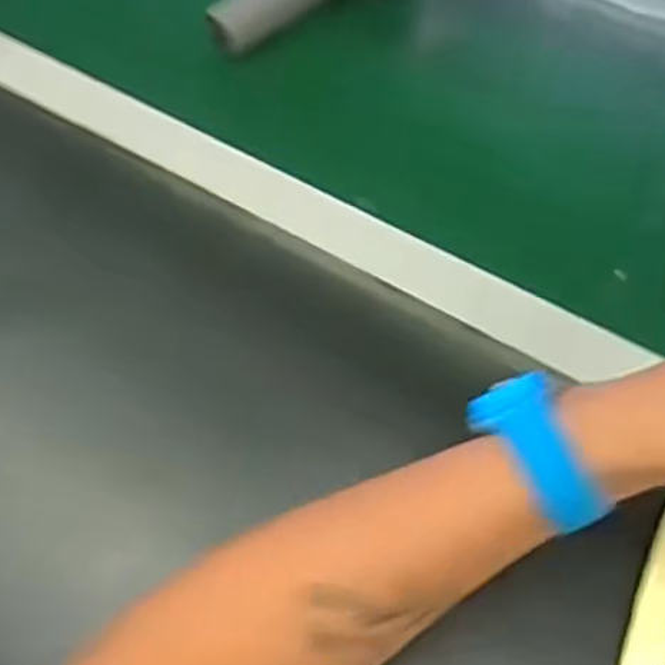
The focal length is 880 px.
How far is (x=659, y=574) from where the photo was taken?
397 mm

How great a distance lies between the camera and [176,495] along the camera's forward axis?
1.876 ft

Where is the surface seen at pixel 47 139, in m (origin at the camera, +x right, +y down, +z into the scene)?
(-0.177, -0.120, 0.537)

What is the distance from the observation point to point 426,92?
0.61 meters

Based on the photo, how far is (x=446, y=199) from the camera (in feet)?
2.09

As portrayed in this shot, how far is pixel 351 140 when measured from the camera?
25.76 inches

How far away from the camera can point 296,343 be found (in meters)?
0.57

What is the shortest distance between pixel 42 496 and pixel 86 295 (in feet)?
0.42

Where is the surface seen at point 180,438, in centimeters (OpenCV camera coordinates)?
(-9.9, 6.9, 57.5)

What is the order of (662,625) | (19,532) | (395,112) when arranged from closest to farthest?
(662,625) < (19,532) < (395,112)

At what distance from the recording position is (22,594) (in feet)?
1.76

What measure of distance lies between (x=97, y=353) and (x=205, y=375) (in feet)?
0.23

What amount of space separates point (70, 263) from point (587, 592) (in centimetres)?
34.8

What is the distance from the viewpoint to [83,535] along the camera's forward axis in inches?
21.95

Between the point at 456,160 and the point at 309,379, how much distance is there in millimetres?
191

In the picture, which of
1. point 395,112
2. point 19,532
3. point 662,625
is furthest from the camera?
point 395,112

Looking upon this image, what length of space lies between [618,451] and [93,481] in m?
0.37

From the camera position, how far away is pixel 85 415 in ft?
1.83

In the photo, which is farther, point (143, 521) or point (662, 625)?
point (143, 521)

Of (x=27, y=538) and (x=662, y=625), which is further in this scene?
(x=27, y=538)

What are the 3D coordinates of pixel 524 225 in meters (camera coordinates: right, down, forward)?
(0.132, -0.074, 0.615)

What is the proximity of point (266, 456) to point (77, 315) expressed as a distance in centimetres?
15.1
